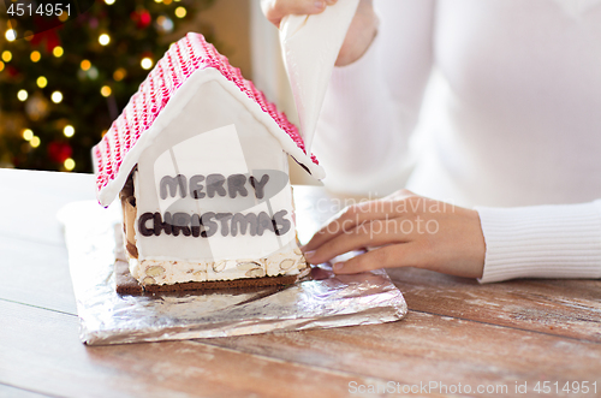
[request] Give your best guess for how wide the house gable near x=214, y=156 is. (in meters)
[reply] I'd say 0.140 meters.
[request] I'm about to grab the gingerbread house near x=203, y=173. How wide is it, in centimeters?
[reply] Close to 17.1 centimeters.
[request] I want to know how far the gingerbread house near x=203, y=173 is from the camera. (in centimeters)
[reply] That's 62.6 centimeters.
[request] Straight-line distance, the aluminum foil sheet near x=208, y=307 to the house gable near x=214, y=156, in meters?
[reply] approx 0.115 meters
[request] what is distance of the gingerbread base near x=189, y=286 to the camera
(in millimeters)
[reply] It's roughly 642 millimeters from the lens.
